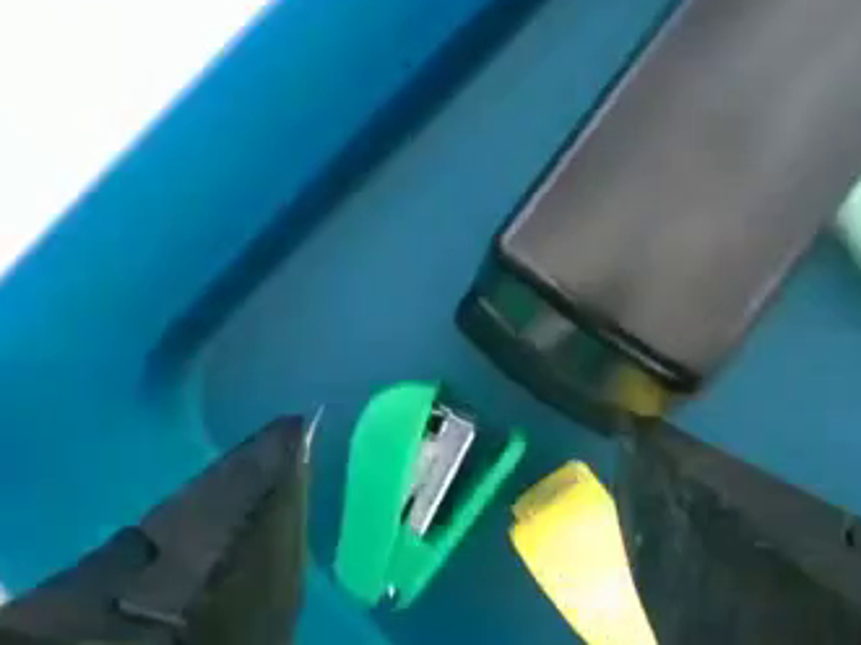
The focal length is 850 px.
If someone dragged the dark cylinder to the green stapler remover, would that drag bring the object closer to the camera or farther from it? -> Farther
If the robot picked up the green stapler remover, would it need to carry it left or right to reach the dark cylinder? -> Right
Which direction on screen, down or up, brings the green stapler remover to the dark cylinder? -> Up
